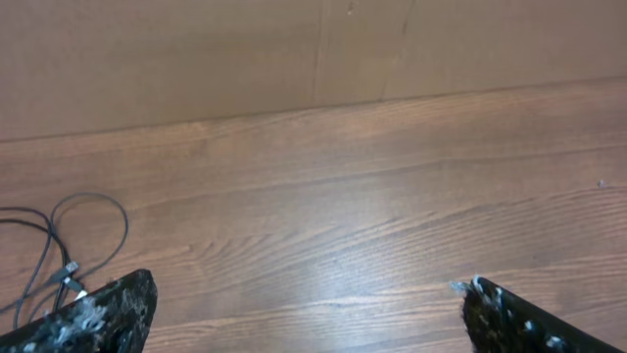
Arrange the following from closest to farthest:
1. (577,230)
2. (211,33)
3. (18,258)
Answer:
(211,33), (18,258), (577,230)

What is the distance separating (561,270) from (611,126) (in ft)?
1.209

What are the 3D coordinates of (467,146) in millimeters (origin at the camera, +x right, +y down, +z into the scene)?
(311, -62, 644)

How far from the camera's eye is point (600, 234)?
0.575m

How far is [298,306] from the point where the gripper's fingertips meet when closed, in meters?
0.446

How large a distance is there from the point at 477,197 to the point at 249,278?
44.0cm

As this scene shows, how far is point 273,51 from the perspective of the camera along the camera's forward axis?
523mm

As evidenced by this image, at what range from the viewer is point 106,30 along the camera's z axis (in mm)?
445

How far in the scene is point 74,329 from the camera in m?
0.064

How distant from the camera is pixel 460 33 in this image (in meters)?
0.552

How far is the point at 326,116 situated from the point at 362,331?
1.338 ft

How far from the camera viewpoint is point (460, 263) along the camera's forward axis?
0.544 meters

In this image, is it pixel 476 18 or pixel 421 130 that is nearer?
pixel 476 18

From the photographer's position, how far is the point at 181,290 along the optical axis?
509 mm

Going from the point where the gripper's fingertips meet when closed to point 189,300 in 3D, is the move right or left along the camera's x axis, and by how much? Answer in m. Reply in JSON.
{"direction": "left", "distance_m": 0.198}

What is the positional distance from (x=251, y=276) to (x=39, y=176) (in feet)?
1.447

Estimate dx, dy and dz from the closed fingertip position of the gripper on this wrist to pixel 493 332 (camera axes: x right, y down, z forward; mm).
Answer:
(47, 7, -13)

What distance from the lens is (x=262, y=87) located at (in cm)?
59.4

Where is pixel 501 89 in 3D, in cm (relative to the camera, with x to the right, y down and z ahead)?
(42.0, -19.7, 71.2)

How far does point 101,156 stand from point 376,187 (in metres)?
0.528

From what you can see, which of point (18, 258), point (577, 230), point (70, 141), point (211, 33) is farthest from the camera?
point (70, 141)

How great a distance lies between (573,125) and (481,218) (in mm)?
329

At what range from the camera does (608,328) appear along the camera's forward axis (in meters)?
0.508

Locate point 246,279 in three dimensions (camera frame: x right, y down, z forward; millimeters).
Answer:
(-112, 168, 520)

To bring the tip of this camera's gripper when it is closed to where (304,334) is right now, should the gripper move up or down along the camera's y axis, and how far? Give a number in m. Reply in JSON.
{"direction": "down", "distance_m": 0.209}

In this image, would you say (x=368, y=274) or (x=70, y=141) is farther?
(x=70, y=141)

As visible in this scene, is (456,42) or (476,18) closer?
(476,18)
